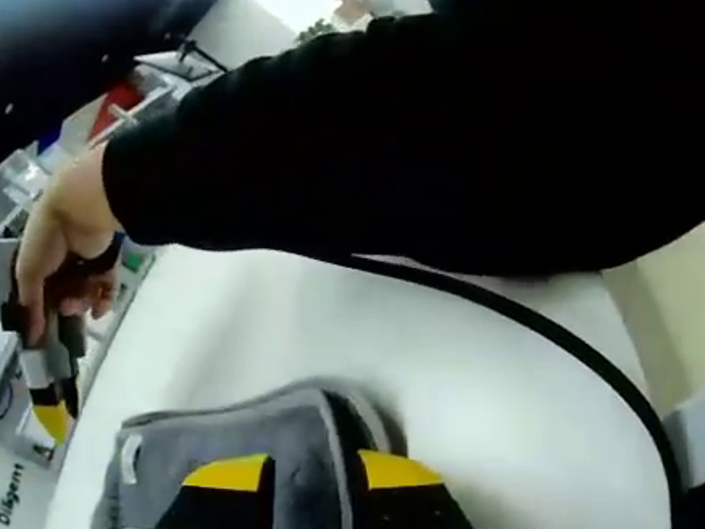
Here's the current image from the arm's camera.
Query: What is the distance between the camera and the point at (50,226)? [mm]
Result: 169
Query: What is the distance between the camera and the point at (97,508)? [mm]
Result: 203
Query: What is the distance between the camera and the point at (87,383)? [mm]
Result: 1668
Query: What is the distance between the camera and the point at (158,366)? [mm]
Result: 377
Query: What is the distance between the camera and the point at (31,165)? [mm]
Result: 1748
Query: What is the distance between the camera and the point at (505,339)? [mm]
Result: 121
